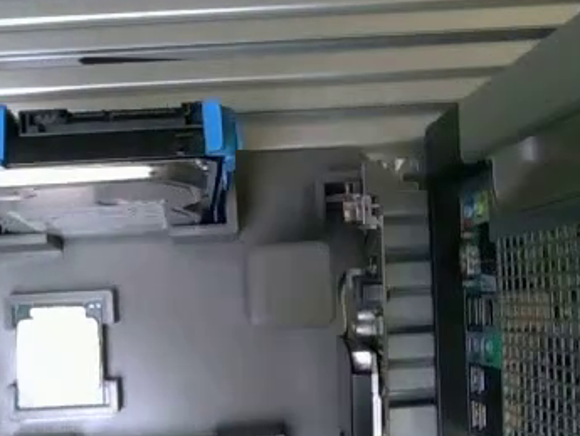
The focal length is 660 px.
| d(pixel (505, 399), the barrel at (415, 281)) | no barrel in view |
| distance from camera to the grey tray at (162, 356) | 0.345 metres |
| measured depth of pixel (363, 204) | 0.284 metres |
